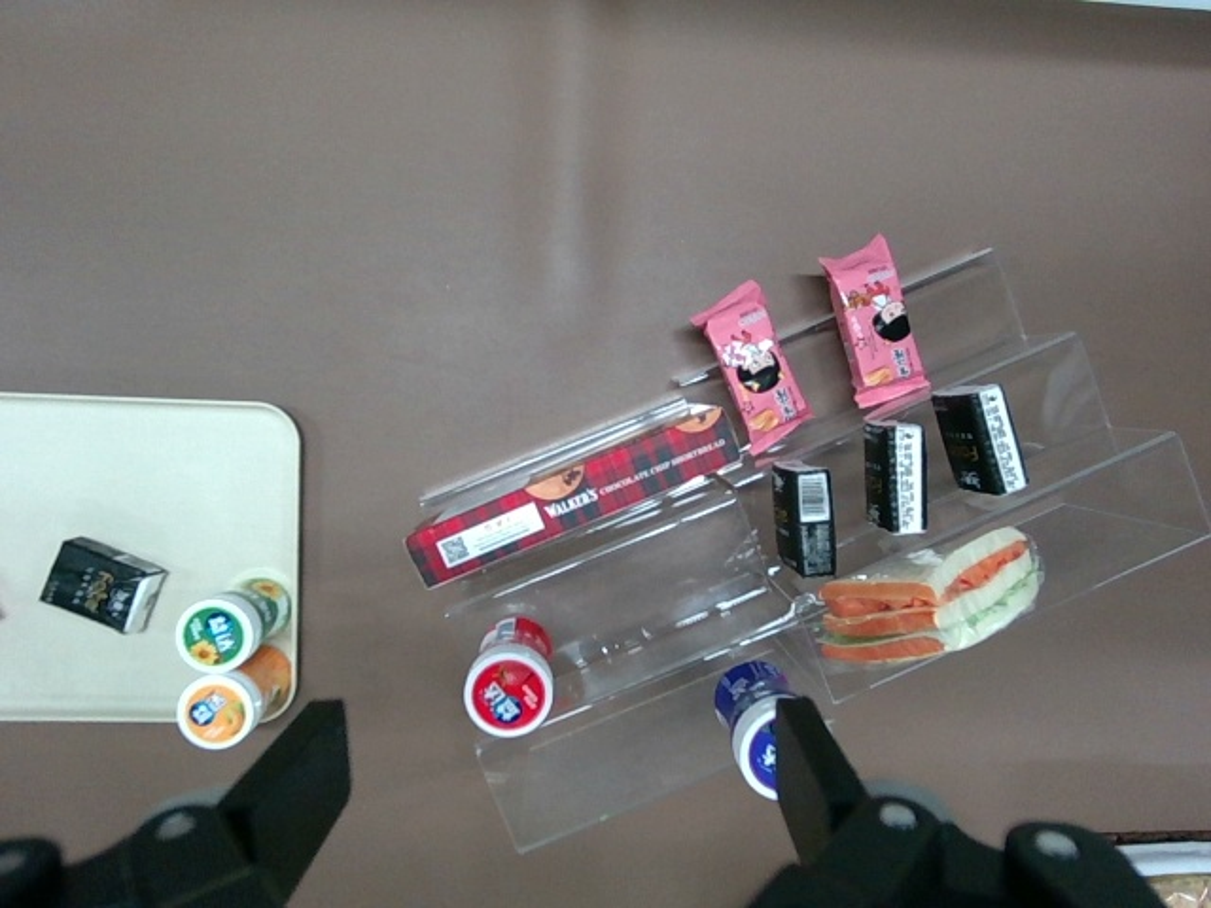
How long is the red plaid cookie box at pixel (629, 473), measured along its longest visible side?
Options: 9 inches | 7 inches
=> 9 inches
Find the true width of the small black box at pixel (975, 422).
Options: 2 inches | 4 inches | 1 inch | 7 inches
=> 2 inches
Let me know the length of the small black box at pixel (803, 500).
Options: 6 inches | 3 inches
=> 3 inches
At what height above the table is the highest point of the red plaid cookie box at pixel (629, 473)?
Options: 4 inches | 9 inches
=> 4 inches
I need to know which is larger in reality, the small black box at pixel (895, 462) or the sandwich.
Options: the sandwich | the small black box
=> the sandwich
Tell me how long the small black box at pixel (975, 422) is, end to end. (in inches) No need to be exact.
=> 3 inches.
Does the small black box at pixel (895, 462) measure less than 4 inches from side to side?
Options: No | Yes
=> Yes
